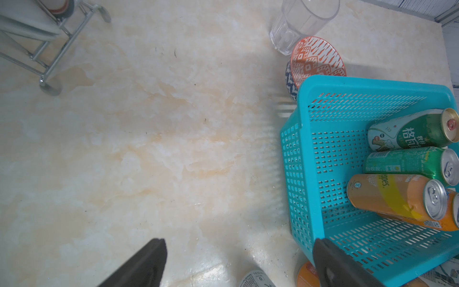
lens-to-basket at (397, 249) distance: 10.0 inches
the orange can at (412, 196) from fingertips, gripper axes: Right: 9.8 inches, down: 2.6 inches, forward: 4.3 inches
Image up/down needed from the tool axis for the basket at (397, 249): Down
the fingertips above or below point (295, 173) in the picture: Below
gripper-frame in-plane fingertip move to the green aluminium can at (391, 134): Right: 11.7 inches, down: 0.9 inches
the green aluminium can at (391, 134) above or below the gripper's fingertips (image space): Above
